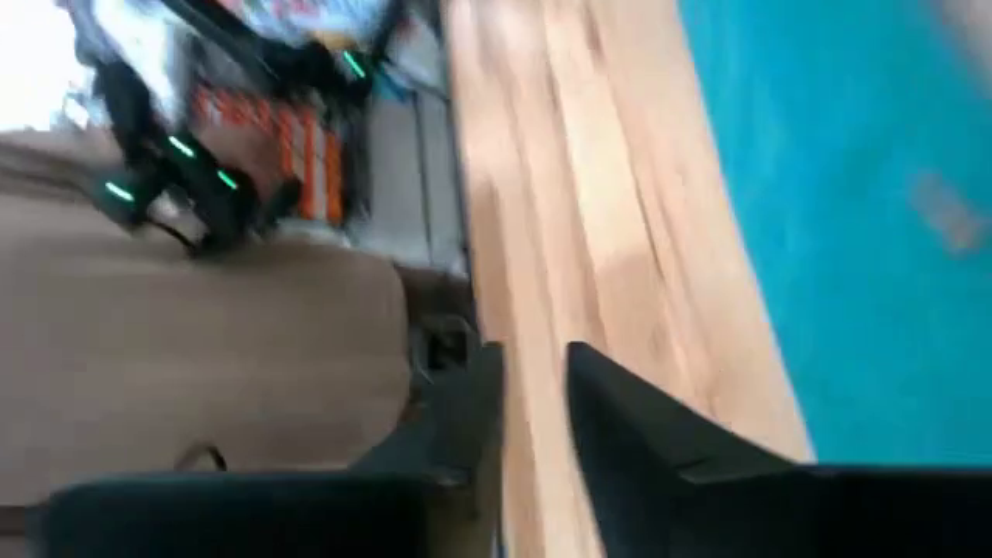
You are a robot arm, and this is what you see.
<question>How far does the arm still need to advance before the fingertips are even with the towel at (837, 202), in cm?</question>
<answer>7.9 cm</answer>
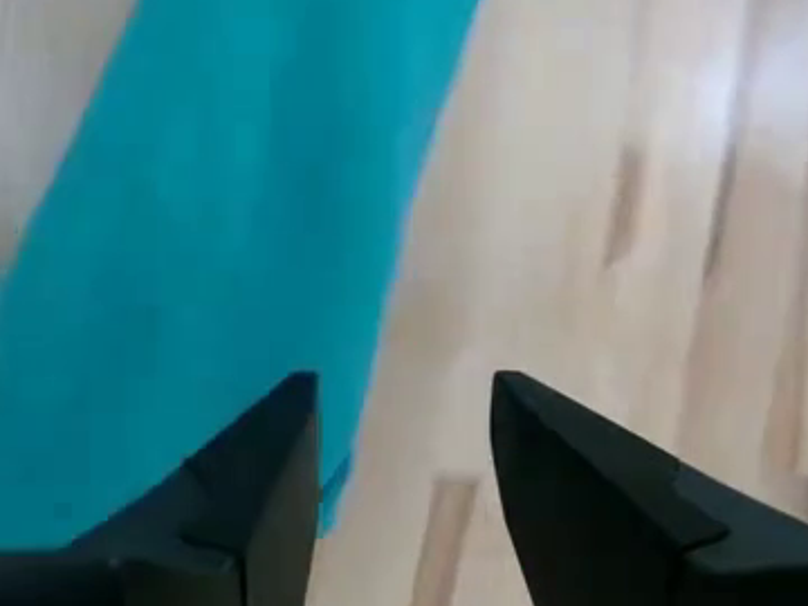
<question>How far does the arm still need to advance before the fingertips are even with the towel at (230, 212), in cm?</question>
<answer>7.0 cm</answer>
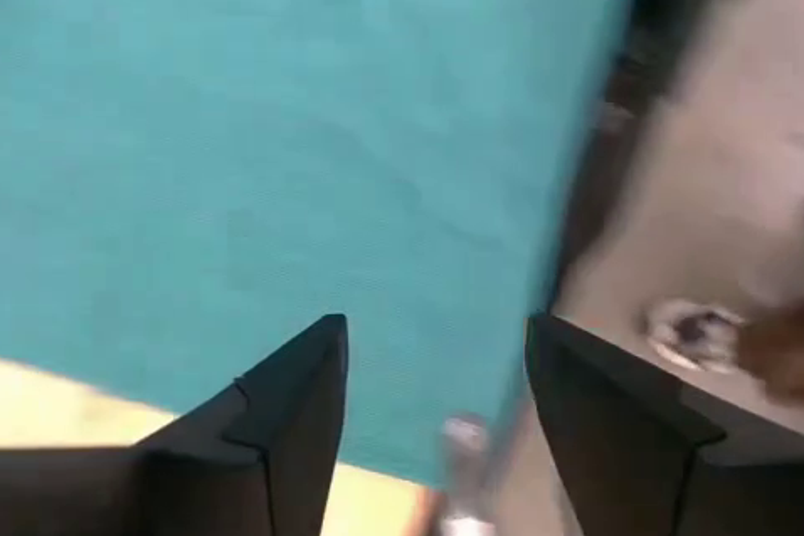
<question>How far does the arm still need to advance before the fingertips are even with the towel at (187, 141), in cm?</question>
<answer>11.2 cm</answer>
